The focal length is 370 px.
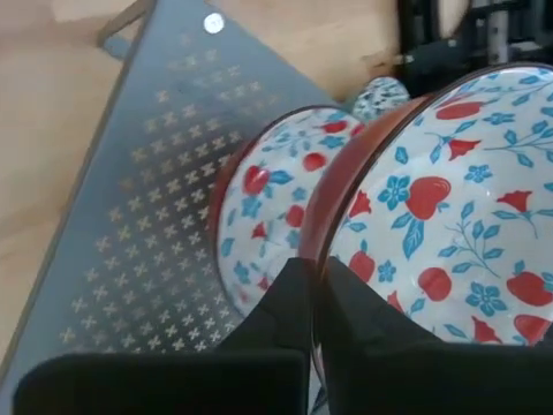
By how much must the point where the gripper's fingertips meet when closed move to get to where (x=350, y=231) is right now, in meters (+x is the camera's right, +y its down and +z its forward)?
(0.019, -0.010, 0.036)

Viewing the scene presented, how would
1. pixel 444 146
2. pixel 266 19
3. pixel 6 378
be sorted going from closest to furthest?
1. pixel 444 146
2. pixel 6 378
3. pixel 266 19

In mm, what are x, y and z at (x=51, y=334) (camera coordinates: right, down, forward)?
(-110, 62, 180)

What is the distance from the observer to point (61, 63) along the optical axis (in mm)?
288

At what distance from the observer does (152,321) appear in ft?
0.692

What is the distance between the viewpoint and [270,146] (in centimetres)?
18.4

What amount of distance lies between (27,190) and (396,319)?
313 mm

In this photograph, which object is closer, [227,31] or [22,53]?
[227,31]

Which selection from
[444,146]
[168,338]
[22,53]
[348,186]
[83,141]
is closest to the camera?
[348,186]

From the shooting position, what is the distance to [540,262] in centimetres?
15.8

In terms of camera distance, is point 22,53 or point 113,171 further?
point 22,53

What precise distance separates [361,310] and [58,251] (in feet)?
0.518

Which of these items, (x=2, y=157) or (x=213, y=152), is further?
(x=2, y=157)

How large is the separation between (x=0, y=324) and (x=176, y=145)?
233 millimetres

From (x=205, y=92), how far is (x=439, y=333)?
166 mm

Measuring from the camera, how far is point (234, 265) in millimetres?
174

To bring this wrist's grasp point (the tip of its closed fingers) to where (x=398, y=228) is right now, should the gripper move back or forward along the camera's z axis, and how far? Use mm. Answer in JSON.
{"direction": "forward", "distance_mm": 49}

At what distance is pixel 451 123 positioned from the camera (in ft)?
0.458

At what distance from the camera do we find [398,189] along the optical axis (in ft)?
0.495

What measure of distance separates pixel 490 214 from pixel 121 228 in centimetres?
17.5

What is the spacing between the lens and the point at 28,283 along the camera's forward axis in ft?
0.993

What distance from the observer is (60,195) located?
0.999 ft

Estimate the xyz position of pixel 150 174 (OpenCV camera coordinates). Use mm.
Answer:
(-66, -17, 194)

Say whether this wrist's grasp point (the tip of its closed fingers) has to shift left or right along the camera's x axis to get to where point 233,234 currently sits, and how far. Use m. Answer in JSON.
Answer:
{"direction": "left", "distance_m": 0.030}

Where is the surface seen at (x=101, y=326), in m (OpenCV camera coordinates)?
(-0.092, 0.063, 0.194)

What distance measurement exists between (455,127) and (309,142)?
0.221 feet

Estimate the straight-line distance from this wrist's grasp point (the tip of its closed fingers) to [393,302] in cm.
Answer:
6.9
